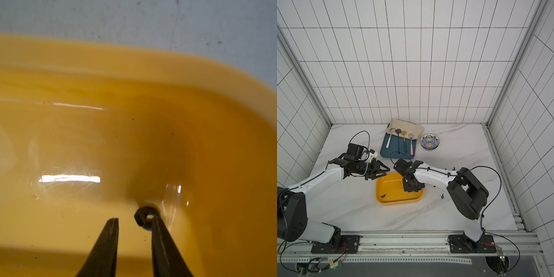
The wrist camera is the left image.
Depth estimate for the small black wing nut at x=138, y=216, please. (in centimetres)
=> about 11.1 centimetres
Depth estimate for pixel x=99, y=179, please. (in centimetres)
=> about 10.7 centimetres
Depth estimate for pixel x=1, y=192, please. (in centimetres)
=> about 10.7 centimetres
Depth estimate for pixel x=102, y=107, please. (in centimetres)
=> about 9.5 centimetres
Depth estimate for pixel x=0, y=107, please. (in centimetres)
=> about 9.2 centimetres
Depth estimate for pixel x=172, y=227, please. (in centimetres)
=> about 11.7 centimetres
